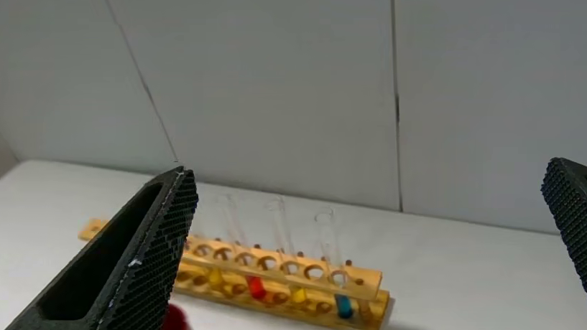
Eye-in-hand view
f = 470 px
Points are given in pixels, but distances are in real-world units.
distance from point [347, 181] to point [330, 36]: 22.5 centimeters
range point [519, 99] to point [445, 190]: 17.0 centimeters
point [478, 78] distance from viewpoint: 51.4 centimeters
point [502, 163] camera distance: 56.8 centimeters
camera range to point [445, 190]: 63.3 centimeters
range to point [519, 99]: 51.0 centimeters
